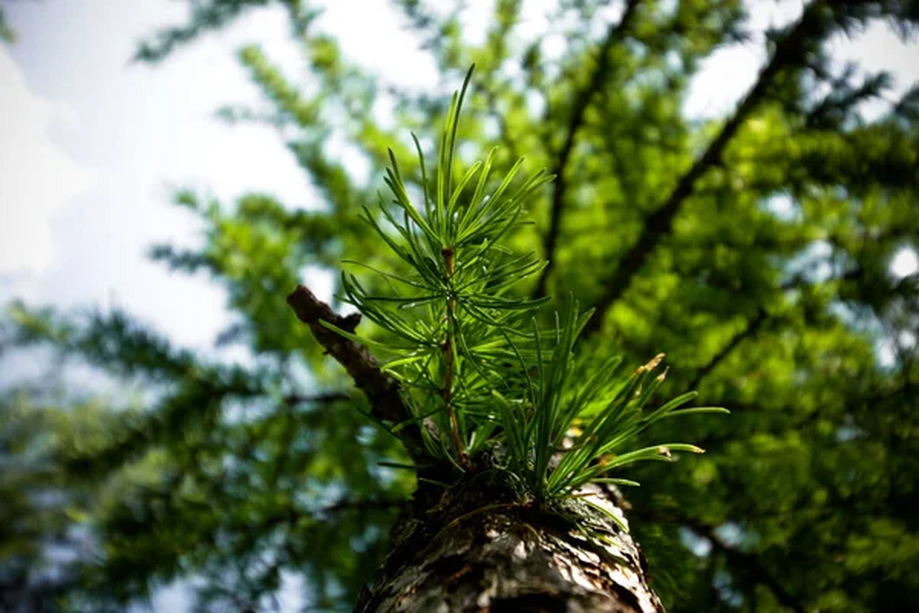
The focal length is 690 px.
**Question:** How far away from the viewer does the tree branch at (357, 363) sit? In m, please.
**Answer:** 0.191 m.

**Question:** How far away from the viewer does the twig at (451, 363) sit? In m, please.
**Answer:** 0.185 m.

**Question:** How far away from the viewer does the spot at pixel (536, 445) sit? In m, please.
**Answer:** 0.166 m.

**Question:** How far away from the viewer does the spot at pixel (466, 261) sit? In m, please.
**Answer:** 0.181 m.

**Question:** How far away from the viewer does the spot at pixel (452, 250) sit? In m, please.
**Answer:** 0.176 m.

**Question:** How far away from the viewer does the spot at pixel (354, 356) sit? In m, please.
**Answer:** 0.190 m.

